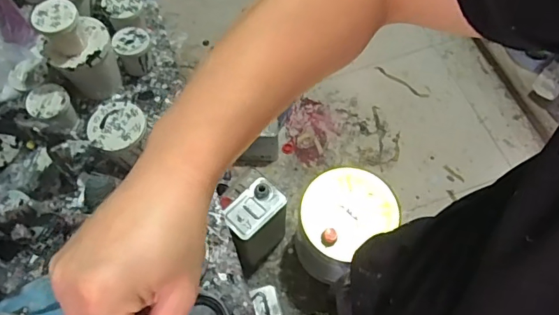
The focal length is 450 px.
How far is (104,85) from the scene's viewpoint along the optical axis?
2.759ft

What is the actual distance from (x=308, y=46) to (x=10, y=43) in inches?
30.54

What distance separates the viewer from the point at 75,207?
2.485 feet

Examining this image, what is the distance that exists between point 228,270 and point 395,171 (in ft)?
2.918

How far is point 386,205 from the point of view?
1145 mm

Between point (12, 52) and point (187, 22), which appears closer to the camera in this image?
point (12, 52)

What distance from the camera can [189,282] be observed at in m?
0.261

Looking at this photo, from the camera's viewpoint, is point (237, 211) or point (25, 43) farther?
point (237, 211)

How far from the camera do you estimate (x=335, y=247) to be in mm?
1101

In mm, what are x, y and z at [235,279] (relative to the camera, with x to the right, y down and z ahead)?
(-70, 195, 717)

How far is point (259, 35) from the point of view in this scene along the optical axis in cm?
29.3

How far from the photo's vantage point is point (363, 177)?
1176 millimetres

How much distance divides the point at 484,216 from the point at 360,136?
121.5 cm

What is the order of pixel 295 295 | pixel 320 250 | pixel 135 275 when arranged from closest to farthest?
pixel 135 275 → pixel 320 250 → pixel 295 295

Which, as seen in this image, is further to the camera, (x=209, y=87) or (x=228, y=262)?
(x=228, y=262)

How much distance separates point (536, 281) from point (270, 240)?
114.8cm

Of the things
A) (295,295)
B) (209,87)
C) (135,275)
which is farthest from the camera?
(295,295)

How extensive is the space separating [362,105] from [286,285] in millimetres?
662

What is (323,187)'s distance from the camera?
1.154m

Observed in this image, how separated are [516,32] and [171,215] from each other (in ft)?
0.763

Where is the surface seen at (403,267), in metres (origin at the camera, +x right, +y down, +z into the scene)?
(0.137, 0.120, 0.493)

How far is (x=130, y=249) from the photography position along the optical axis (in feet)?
0.780

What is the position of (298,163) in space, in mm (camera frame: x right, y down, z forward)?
(62, 20, 1495)
